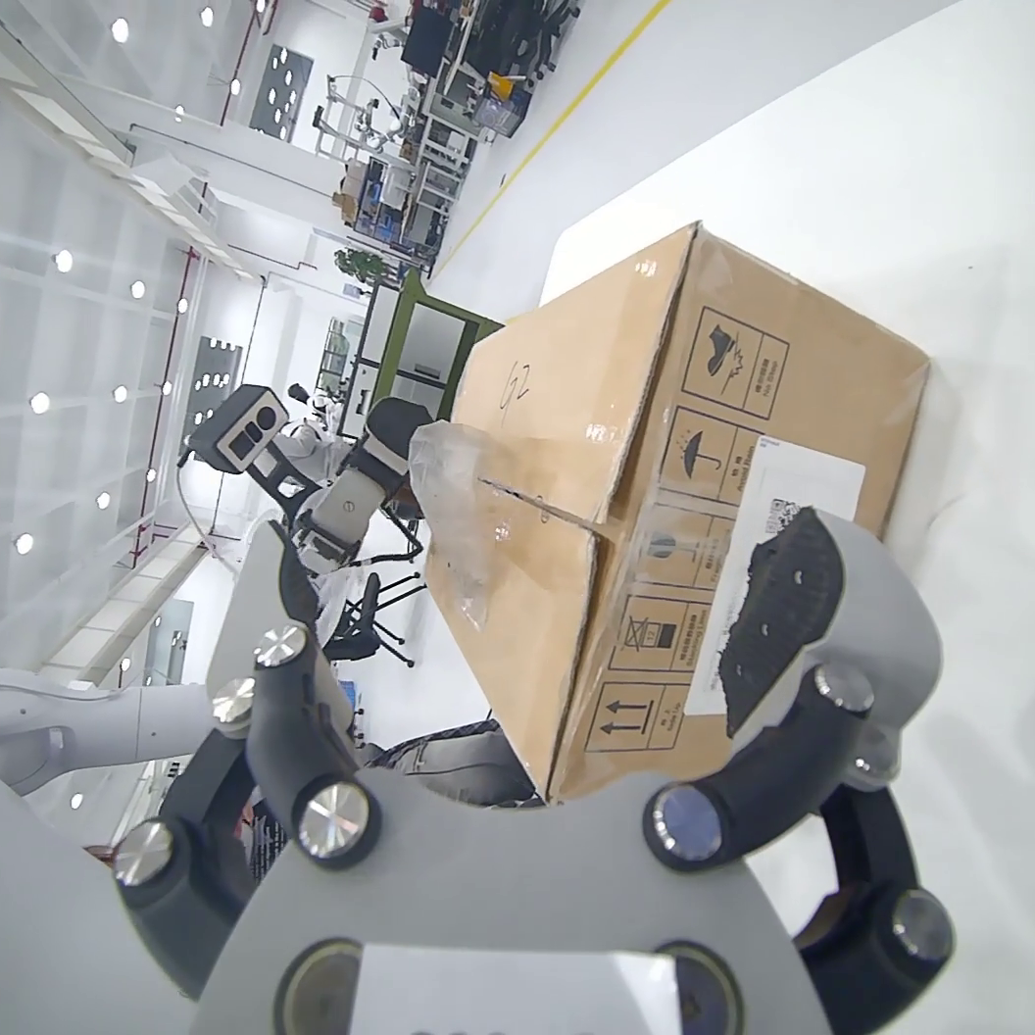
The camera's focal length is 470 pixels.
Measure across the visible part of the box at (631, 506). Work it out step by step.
Real size: about 24.8 cm
Endpoints: (493, 710), (788, 277)
Apparent size = sqrt((788 - 493)^2 + (710 - 277)^2) = 524 px
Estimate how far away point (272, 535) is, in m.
0.11
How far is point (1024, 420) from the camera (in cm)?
18.8
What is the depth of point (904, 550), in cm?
22.6
